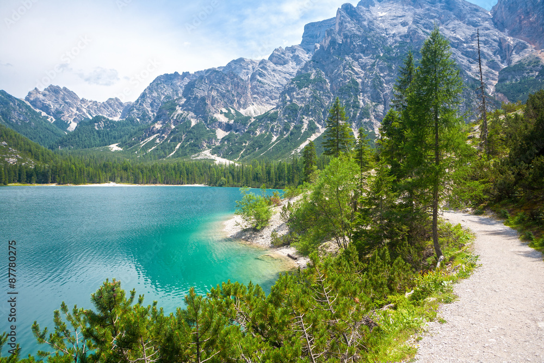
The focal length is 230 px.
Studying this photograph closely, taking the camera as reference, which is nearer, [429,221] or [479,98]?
[429,221]

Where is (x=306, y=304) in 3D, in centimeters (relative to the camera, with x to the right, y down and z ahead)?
(103, 372, 694)

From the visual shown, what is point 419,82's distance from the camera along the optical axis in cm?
1327

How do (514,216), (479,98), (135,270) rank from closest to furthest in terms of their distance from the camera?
(514,216) → (135,270) → (479,98)

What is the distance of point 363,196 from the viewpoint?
1795cm

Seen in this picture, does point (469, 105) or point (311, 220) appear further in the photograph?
point (311, 220)

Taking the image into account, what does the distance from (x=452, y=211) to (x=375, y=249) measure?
1712cm

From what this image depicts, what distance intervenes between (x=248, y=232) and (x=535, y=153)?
1287 inches

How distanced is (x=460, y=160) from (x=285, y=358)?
13108 mm

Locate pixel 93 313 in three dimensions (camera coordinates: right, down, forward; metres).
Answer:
(-4.32, 3.19, 5.55)

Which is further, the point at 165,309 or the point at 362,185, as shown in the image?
the point at 362,185

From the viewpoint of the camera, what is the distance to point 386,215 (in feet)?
48.0

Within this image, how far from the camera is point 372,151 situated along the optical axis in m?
27.7

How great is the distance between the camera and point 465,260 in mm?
12039

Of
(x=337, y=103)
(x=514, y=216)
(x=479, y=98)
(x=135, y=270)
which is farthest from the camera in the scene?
(x=479, y=98)

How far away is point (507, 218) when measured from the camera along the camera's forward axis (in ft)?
59.9

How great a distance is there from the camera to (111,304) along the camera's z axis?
542 cm

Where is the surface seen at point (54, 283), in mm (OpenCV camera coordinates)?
(-18910, 8830, 19891)

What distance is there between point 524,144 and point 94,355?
30.9 metres

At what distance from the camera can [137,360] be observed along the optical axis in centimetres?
503

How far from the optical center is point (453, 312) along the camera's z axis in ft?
26.5

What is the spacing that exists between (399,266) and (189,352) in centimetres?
1087

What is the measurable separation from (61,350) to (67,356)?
86cm
